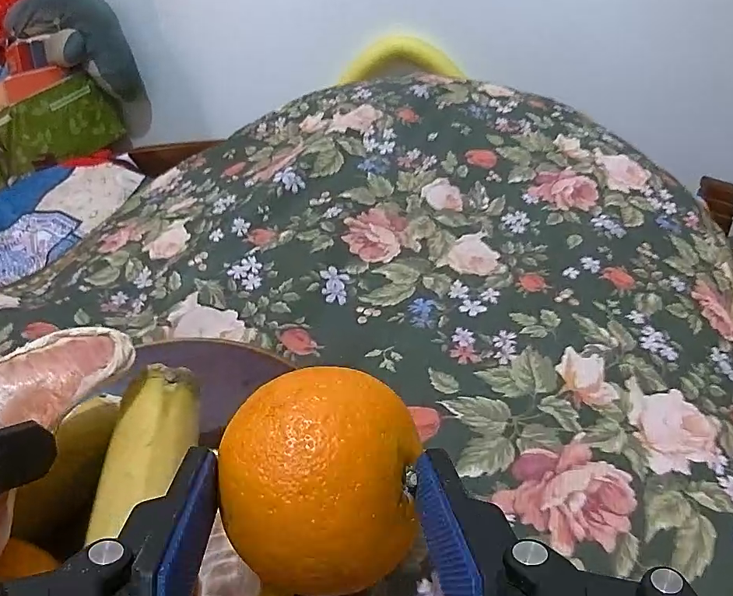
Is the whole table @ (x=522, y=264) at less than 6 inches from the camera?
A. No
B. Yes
A

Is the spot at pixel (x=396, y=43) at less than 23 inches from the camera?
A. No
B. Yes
A

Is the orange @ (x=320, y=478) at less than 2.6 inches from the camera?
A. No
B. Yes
A

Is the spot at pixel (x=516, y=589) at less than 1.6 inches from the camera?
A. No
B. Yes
A

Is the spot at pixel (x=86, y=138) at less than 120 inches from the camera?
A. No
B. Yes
B

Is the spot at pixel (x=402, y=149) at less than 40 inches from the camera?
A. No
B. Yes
B

